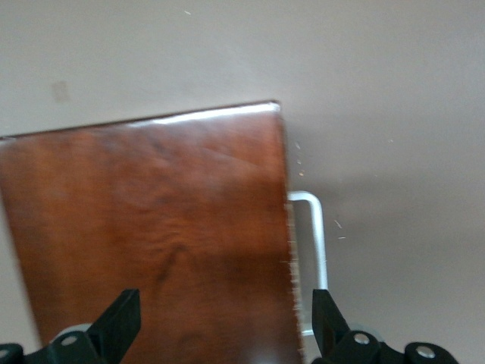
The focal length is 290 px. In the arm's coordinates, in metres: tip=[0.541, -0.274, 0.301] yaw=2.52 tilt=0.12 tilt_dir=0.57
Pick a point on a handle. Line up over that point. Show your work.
Handle: at (318, 243)
Spot straight below the gripper: (238, 234)
Offset right in the picture: about 0.115 m
Offset up in the picture: about -0.095 m
Picture right, in the arm's axes = (cos(yaw), sin(yaw)) = (cos(2.52), sin(2.52)) = (-0.813, 0.582)
Picture up, in the arm's axes = (-sin(yaw), cos(yaw)) = (-0.582, -0.813)
Move = offset right * picture right + offset up * picture up = 0.115 * (-0.813, 0.582) + (-0.095) * (-0.582, -0.813) = (-0.038, 0.144) m
New position = tip + move = (0.541, -0.274) + (-0.038, 0.144) = (0.503, -0.130) m
Length of the move = sqrt((-0.038)^2 + 0.144^2) = 0.149 m
Lined up to begin with (within 0.02 m)? 0.149 >= 0.02, so no
